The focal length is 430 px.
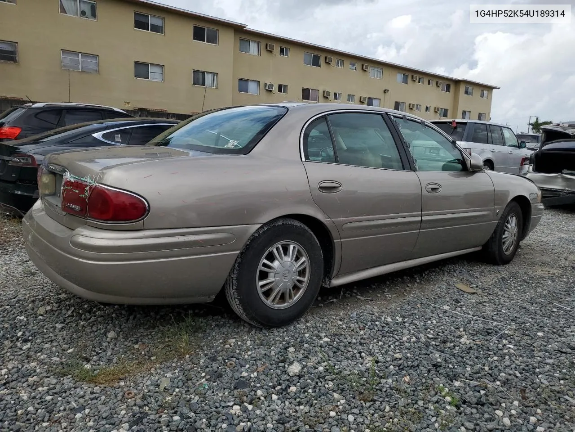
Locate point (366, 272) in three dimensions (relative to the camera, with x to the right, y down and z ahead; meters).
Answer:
(0.59, 0.42, 3.19)

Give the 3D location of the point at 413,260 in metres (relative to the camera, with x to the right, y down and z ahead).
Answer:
(1.05, 0.37, 3.55)

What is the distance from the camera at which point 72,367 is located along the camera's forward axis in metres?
2.23

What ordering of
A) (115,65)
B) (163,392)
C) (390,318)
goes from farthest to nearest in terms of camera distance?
1. (115,65)
2. (390,318)
3. (163,392)

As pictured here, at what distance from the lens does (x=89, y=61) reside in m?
18.6

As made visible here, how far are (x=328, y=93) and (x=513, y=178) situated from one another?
78.6ft

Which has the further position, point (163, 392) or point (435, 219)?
point (435, 219)

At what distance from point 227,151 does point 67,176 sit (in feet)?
3.02

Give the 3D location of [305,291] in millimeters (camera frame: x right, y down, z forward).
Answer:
(116, 493, 2791)

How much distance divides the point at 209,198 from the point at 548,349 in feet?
7.31

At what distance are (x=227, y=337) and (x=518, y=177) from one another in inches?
142

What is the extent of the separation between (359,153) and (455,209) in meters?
1.16

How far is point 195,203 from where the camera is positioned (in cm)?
224

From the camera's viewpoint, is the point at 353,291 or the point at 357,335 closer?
the point at 357,335

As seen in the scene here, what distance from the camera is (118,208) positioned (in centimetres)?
210

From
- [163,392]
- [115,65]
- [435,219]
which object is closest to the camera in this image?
[163,392]

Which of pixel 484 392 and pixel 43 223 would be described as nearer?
pixel 484 392

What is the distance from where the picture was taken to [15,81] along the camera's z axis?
674 inches

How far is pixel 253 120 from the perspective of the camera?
9.73 ft

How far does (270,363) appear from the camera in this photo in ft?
7.70

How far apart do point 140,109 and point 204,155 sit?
62.9ft

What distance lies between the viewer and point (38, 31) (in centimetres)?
1738

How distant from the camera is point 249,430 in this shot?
185 cm
